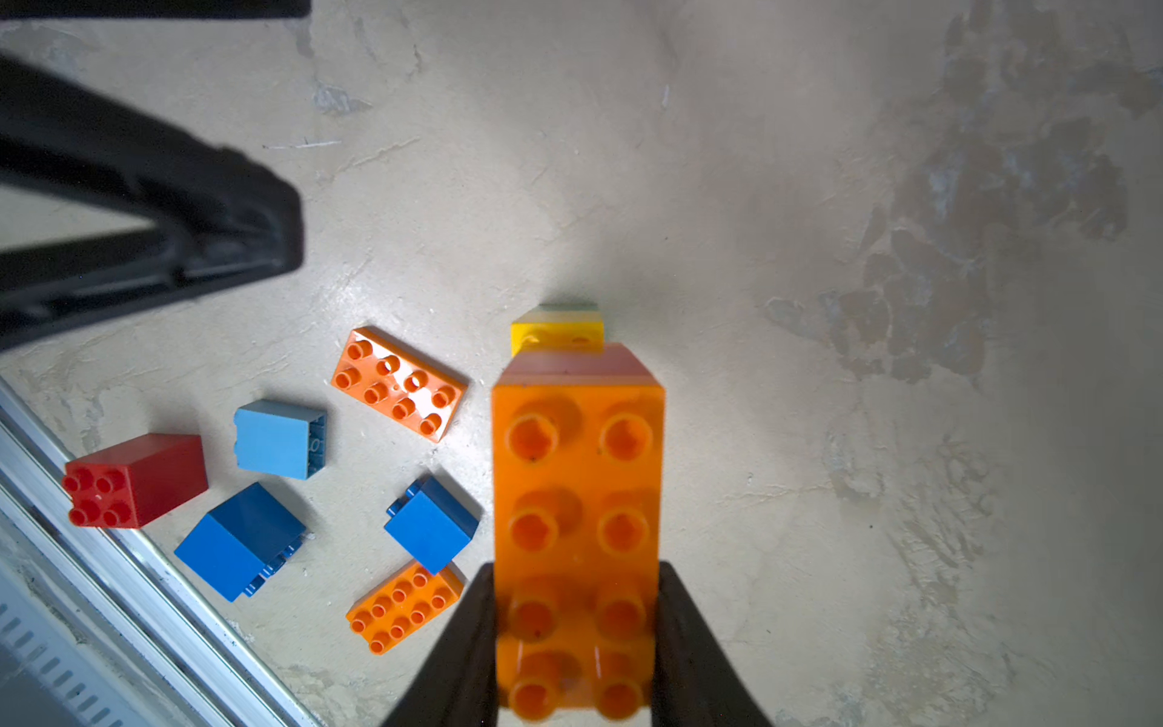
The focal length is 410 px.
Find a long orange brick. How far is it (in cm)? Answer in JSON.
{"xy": [575, 478], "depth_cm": 8.5}
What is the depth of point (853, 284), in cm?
20.9
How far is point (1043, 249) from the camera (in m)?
0.204
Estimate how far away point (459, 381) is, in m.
0.224
